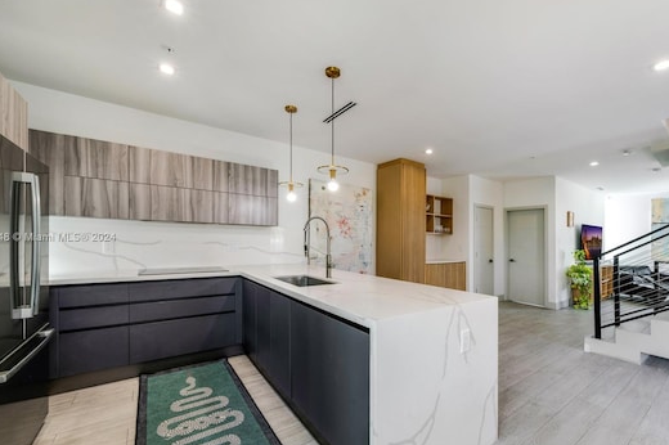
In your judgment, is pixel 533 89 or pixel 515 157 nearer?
pixel 533 89

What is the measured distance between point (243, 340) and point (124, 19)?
2.75 metres

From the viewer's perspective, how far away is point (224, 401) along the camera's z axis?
2.25 metres

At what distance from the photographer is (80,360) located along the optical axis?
8.37 ft

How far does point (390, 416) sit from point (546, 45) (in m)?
2.48

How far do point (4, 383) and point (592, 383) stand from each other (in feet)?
13.0

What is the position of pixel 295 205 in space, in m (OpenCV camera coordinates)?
(-0.51, -0.22, 4.27)

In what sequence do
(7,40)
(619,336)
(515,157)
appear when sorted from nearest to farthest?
(7,40), (619,336), (515,157)

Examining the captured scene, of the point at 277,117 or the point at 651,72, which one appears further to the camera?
the point at 277,117

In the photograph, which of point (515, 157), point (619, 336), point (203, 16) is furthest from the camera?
point (515, 157)

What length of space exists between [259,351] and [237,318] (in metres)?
0.62

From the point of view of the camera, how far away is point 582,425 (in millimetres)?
1763

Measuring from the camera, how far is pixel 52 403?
2.36 m

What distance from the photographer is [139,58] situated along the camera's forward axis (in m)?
2.43

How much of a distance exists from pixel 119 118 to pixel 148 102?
409 millimetres

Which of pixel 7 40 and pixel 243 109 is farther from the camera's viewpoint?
pixel 243 109

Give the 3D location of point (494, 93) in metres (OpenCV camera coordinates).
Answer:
(1.46, -1.15, 2.58)

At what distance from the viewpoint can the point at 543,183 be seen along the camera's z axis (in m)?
5.50

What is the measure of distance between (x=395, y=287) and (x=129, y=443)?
6.31 feet

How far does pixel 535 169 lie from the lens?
5.00 metres

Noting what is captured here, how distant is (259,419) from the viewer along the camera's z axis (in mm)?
1992

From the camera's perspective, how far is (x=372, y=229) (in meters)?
4.90

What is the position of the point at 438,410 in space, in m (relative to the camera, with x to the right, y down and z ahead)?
(0.53, 0.96, 1.39)
